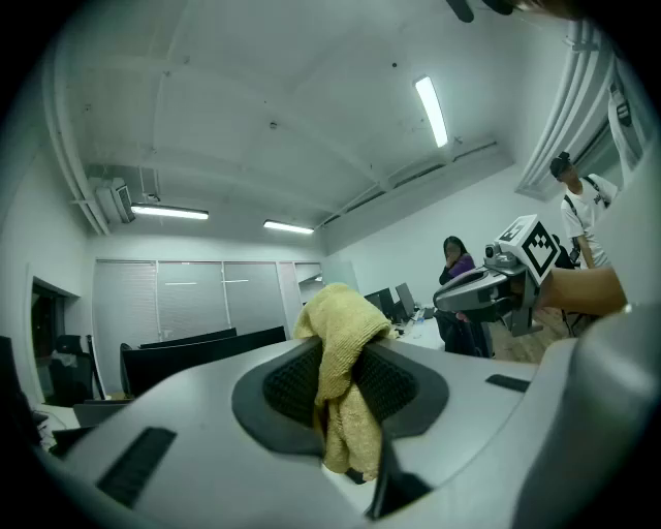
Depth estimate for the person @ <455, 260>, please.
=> Somewhere near 1358 mm.
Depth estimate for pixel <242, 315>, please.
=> Somewhere near 2626 mm.
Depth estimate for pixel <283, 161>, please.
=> Somewhere near 2380 mm.
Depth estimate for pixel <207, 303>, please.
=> Somewhere near 2243 mm.
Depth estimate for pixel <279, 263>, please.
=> Somewhere near 3602 mm.
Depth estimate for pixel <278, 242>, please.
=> Somewhere near 3754 mm.
